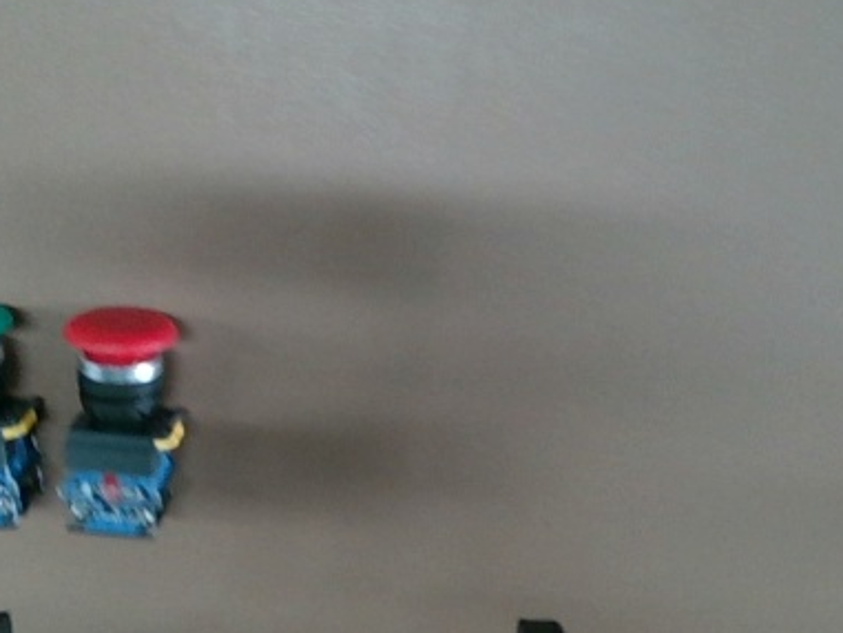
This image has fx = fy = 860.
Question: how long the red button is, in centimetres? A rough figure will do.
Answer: Around 4 cm.

